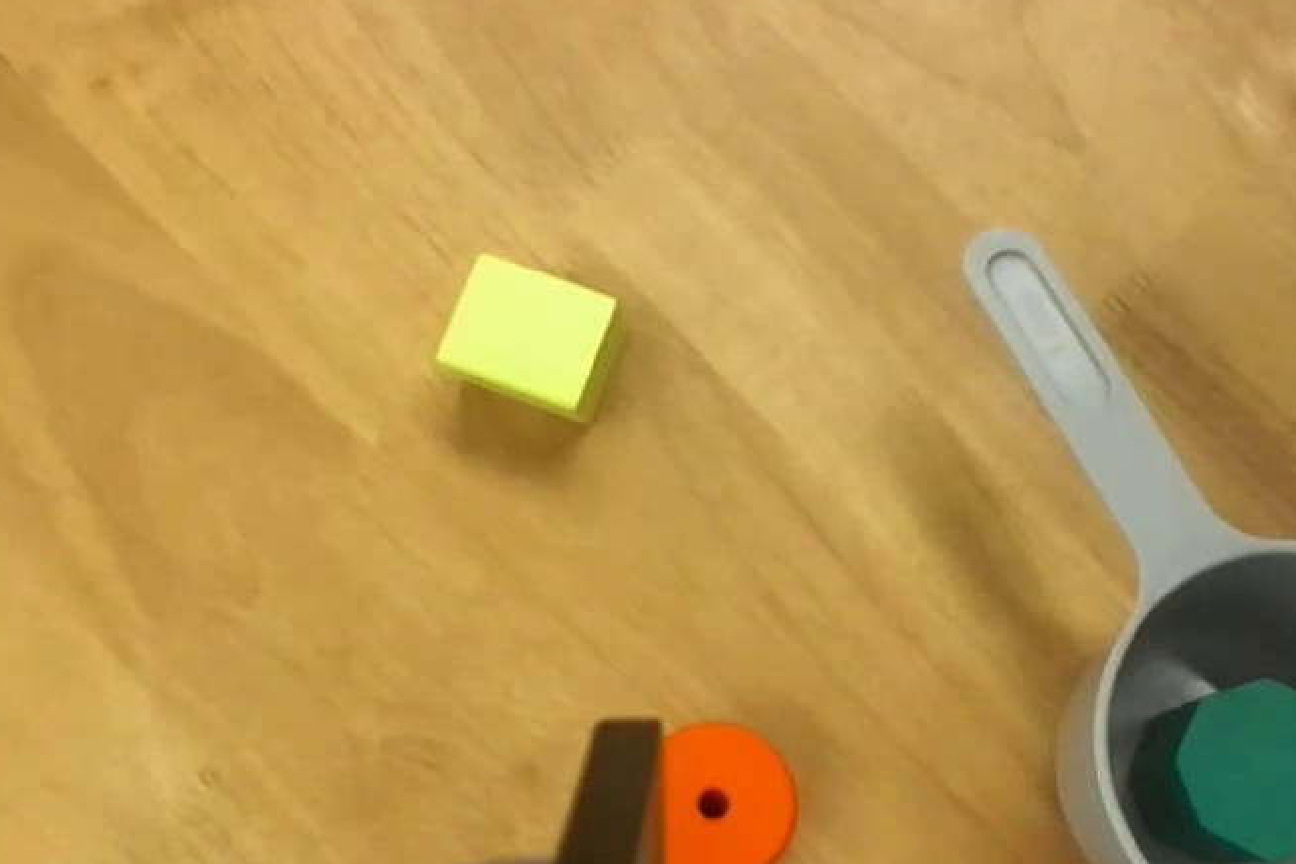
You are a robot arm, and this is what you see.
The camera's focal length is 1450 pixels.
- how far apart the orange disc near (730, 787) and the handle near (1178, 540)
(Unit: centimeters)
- Approx. 11.0 cm.
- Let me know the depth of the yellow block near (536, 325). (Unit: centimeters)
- Approx. 33.2 cm.
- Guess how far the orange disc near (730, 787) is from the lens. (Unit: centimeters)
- Approx. 32.2 cm.
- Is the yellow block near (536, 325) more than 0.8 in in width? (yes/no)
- Yes.
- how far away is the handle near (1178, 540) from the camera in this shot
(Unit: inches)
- Approx. 11.7 in.
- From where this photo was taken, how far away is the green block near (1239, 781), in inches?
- Approx. 12.1 in.
